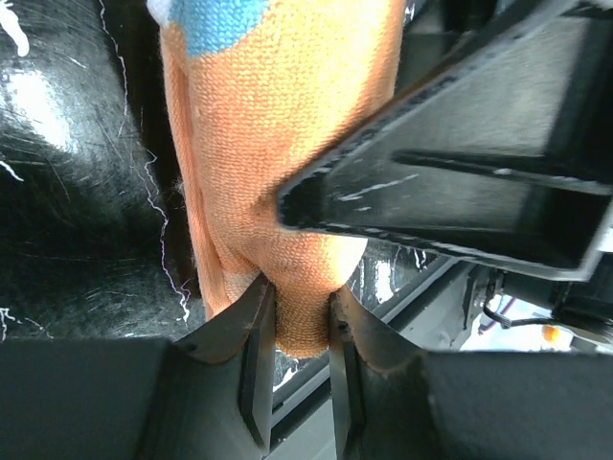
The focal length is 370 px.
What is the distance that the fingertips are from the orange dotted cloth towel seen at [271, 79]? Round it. about 8 centimeters
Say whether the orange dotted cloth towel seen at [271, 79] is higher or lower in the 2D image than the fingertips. higher
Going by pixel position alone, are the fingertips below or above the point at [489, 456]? above
